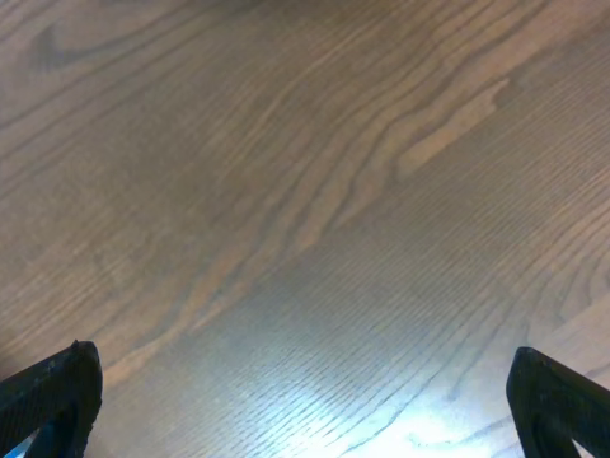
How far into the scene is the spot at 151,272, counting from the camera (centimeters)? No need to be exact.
36 centimeters
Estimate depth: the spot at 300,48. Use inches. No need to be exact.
14 inches
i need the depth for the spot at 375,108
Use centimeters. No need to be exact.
35 centimeters
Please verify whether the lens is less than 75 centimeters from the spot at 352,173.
yes
